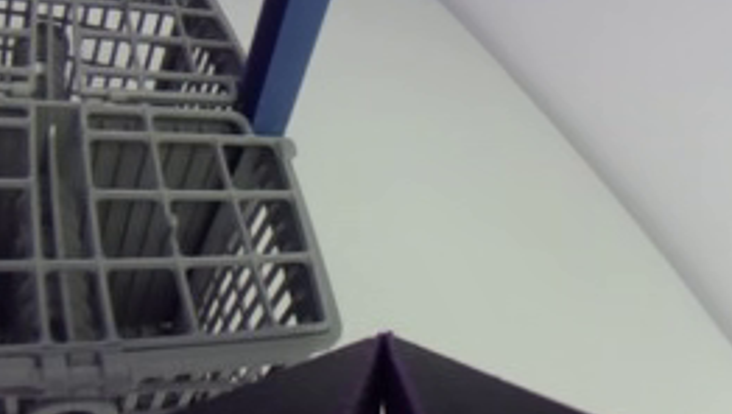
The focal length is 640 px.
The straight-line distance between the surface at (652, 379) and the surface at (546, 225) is 13.1 cm.
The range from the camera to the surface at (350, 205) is 35.8 cm.
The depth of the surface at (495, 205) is 42.2 cm.
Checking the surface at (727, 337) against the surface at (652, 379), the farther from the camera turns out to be the surface at (727, 337).
